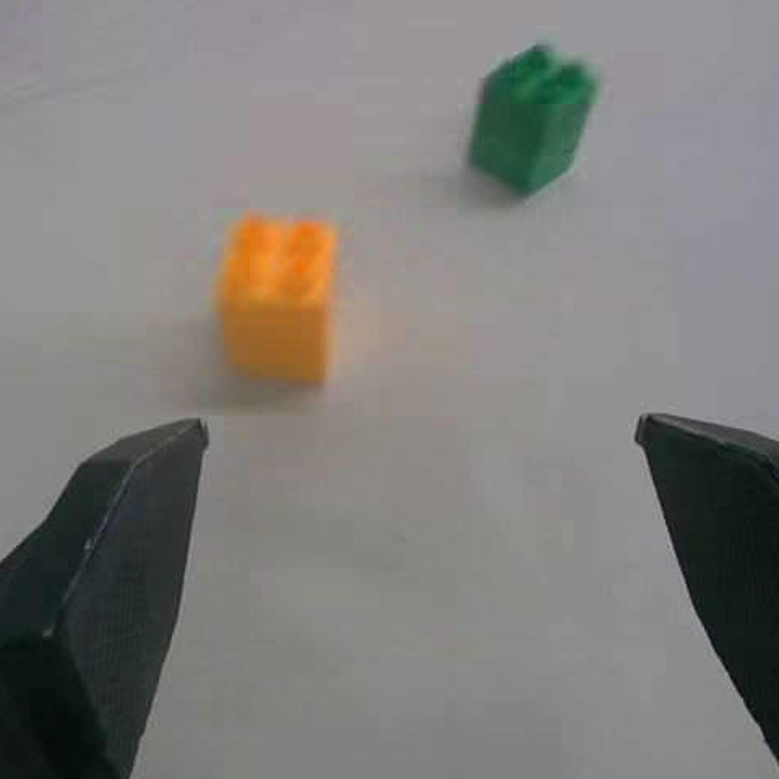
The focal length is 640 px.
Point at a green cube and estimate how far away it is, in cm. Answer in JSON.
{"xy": [533, 117], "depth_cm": 20.9}
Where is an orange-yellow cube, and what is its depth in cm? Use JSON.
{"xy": [276, 296], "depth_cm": 16.0}
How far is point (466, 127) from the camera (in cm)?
25.3
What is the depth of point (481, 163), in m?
0.237
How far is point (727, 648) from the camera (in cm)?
7.6
